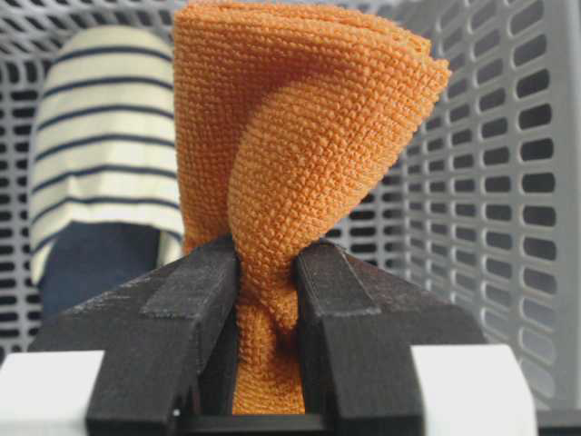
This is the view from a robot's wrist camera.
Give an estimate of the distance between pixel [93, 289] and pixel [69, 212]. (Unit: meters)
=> roughly 0.049 metres
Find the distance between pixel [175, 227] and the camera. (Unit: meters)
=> roughly 0.344 metres
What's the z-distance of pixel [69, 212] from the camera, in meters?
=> roughly 0.339 metres
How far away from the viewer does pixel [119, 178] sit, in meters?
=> roughly 0.341 metres
